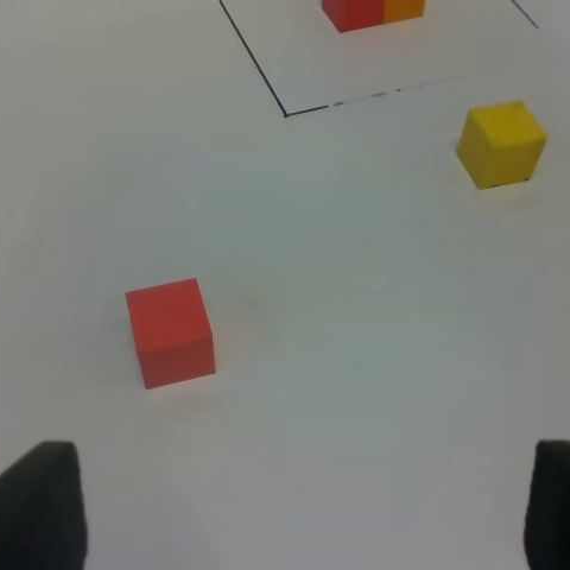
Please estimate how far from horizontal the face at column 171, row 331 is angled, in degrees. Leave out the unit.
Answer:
1
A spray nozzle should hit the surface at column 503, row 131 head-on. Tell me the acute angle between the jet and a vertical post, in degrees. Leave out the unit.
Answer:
5
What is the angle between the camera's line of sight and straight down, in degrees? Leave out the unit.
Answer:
37
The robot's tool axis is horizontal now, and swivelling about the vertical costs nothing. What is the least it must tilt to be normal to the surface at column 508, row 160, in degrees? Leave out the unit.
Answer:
7
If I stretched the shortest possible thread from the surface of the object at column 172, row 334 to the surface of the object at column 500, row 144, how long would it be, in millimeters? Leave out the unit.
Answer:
217
